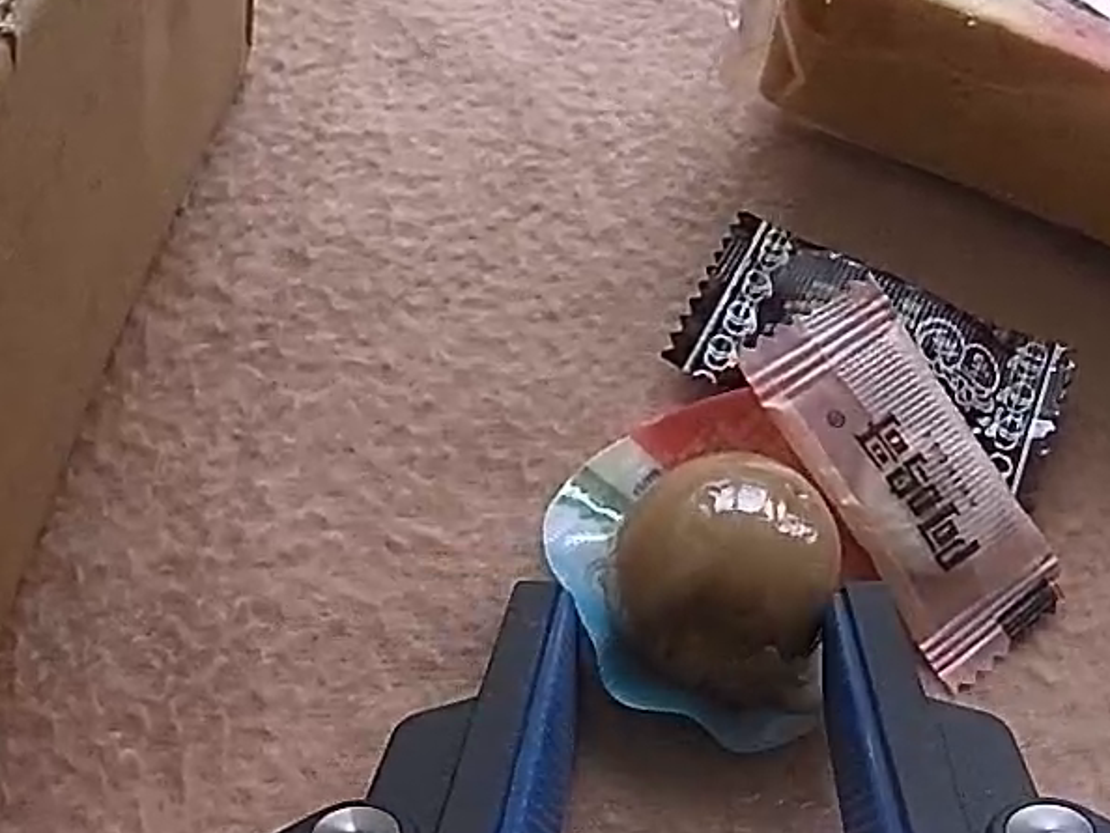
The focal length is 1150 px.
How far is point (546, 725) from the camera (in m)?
0.096
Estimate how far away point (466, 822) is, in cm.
7.9
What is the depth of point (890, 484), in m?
0.136
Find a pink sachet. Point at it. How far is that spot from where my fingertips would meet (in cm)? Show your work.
Where the fingertips would meet: at (700, 620), depth ≈ 13.1 cm
Pink sachet: at (864, 406), depth ≈ 14.1 cm
Ahead = object depth − fingertip depth = 14.1 − 13.1 = 1.0 cm
Right of the fingertips ≈ 2.0 cm
Down from the fingertips ≈ -2.4 cm
Distance = √(ahead² + right² + down²) = √(1.0² + 2.0² + (-2.4)²) = 3.3 cm
